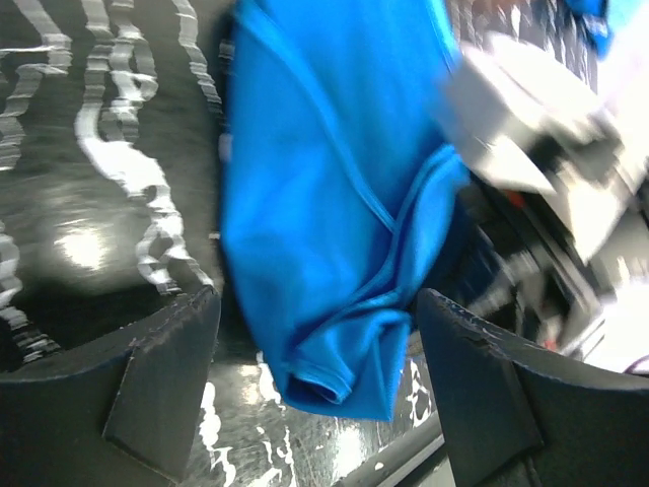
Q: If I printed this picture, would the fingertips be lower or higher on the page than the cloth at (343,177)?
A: lower
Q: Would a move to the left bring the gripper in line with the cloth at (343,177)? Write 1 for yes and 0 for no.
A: 0
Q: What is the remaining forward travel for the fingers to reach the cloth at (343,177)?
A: 3.6 in
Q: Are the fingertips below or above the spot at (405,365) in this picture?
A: above
